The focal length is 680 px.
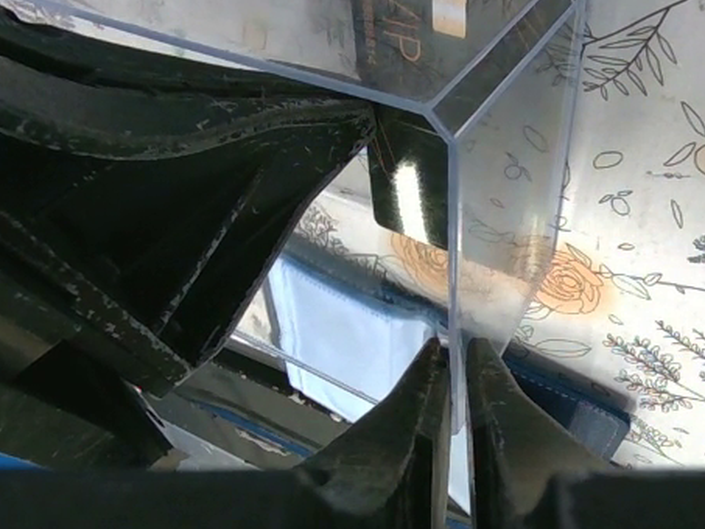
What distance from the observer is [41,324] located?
108 mm

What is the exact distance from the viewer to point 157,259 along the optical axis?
0.146m

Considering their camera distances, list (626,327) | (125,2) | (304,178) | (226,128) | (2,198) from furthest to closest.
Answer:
1. (125,2)
2. (626,327)
3. (304,178)
4. (226,128)
5. (2,198)

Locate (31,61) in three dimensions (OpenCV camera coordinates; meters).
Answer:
(-0.051, -0.033, 0.118)

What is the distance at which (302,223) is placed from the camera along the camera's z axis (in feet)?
0.837

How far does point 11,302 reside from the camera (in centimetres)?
10.1

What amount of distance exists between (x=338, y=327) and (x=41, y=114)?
0.607 feet

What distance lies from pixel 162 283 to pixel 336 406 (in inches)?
7.61

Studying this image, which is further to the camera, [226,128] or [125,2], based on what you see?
[125,2]

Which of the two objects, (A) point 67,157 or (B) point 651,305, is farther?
(B) point 651,305

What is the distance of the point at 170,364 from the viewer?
148 millimetres

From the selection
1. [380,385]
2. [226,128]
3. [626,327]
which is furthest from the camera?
[380,385]

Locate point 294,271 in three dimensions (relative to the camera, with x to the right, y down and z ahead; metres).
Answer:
(-0.021, 0.003, 0.263)

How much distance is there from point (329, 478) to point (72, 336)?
67mm

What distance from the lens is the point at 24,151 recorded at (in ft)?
0.363

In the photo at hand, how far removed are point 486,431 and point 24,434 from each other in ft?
0.249

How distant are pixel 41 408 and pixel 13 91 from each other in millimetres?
51

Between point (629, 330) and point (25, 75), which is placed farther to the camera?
point (629, 330)

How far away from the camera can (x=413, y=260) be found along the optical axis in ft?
0.760

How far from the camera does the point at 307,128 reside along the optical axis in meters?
0.158

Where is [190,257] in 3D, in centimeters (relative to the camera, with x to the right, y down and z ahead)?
(-3.3, -0.1, 14.8)

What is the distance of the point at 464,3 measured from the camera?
0.152 meters
